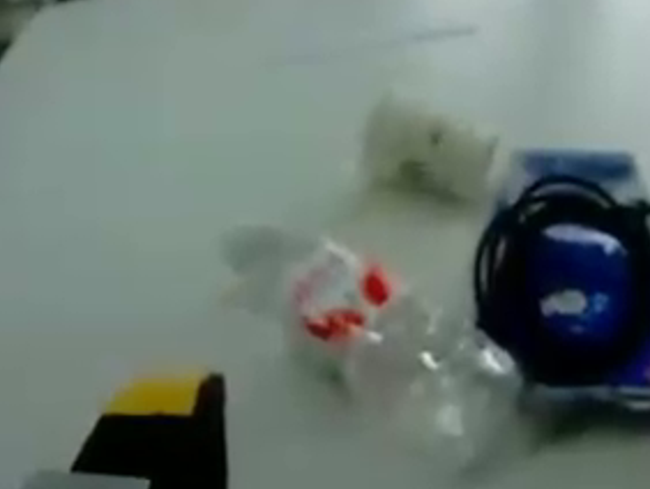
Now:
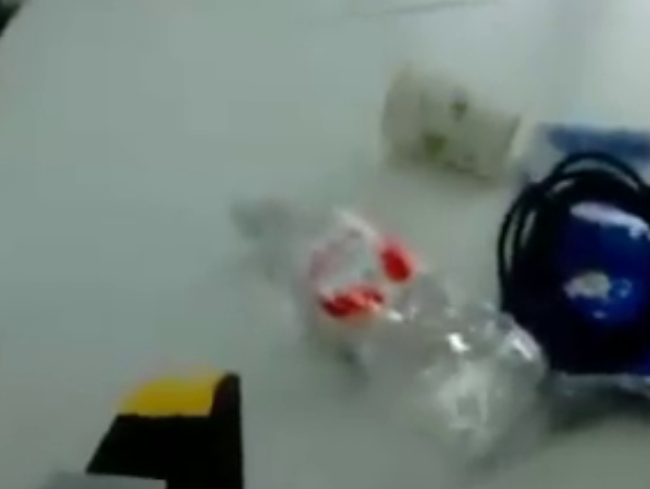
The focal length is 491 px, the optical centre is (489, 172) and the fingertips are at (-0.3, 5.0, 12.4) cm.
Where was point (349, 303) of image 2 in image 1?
[333, 324]
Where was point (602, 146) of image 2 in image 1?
[574, 169]
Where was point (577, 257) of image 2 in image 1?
[552, 275]
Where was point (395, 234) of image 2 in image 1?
[375, 258]
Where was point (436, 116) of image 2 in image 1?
[414, 144]
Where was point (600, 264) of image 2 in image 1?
[575, 281]
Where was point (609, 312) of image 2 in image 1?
[586, 327]
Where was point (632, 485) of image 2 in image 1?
out of view
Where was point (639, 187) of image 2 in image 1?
[611, 207]
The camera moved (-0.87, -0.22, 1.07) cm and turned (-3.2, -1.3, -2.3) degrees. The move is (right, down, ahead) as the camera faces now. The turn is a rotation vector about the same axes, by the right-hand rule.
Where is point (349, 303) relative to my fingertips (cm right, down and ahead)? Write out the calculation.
In image 1: (333, 324)
Lens distortion: too large to triangulate
Depth ~ 18.9 cm
Right of the camera ~ -5.7 cm
Down from the camera ~ 5.3 cm
From the fingertips = (right, down, depth) - fingertips = (-5.7, 5.3, 18.9) - (-0.3, 5.0, 12.4) = (-5.4, 0.3, 6.5) cm
Is that point where the fingertips would close? no
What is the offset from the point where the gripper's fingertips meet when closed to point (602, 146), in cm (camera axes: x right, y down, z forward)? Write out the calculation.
In image 1: (574, 169)
Lens distortion: too large to triangulate
Depth ~ 34.8 cm
Right of the camera ~ 8.2 cm
Down from the camera ~ -1.9 cm
From the fingertips = (right, down, depth) - fingertips = (8.2, -1.9, 34.8) - (-0.3, 5.0, 12.4) = (8.5, -6.9, 22.4) cm
Is that point where the fingertips would close? no
